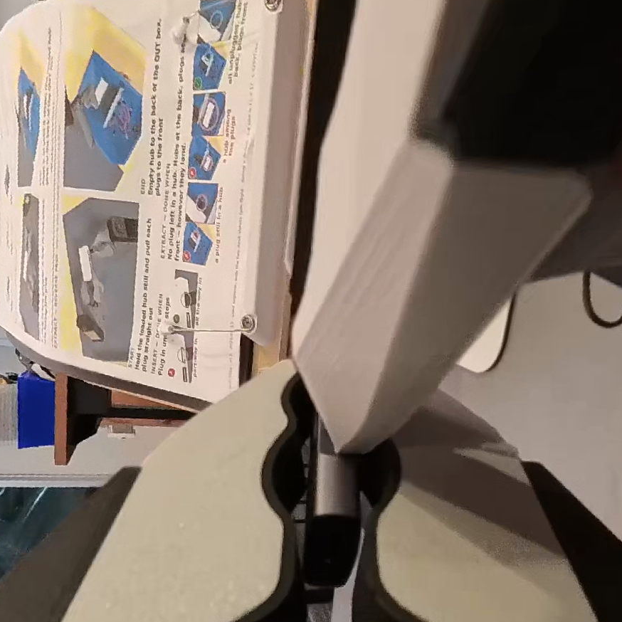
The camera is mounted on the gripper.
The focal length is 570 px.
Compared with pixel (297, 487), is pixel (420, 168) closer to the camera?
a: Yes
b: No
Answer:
a
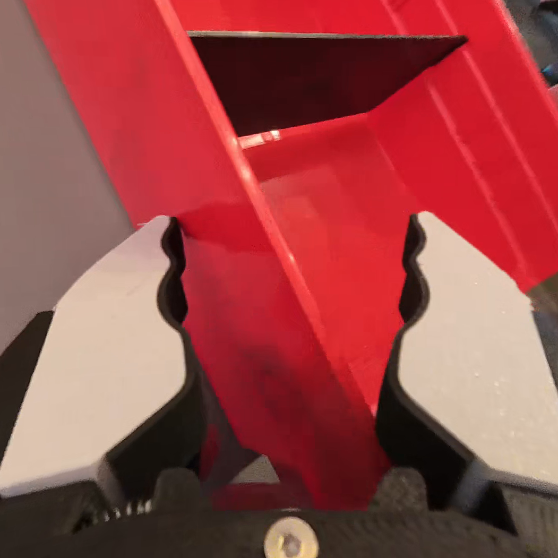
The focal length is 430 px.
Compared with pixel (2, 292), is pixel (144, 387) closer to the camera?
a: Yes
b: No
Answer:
a
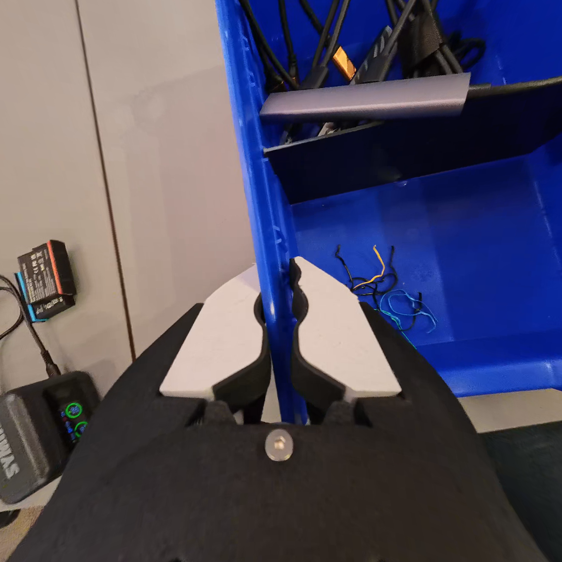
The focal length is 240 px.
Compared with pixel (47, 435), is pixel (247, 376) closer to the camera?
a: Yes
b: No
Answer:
a
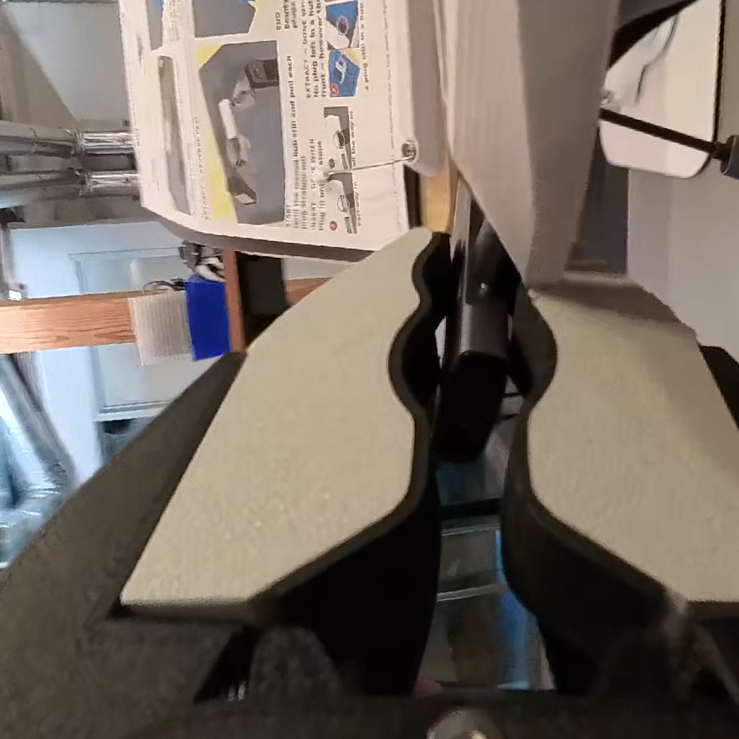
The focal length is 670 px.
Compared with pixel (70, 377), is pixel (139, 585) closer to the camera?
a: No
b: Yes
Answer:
b
